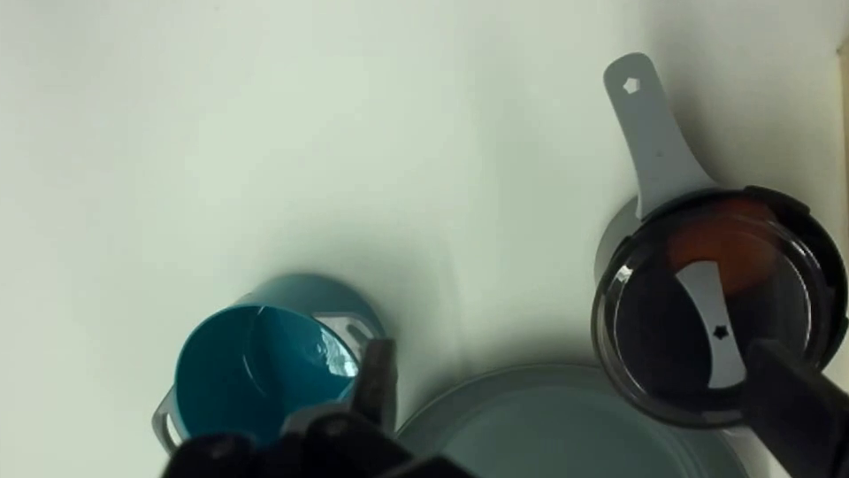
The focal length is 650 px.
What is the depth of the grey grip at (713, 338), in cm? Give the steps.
Actual size ≈ 6.5 cm
Endpoints: (694, 262), (726, 387)
Apparent size = √((726 - 694)² + (387 - 262)²) = 129 px
Distance from the camera = focal length × actual size / apparent size = 650 × 6.5 / 129 = 32.8 cm
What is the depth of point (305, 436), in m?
0.11
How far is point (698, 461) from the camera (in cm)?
41.1
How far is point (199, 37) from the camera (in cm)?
39.7
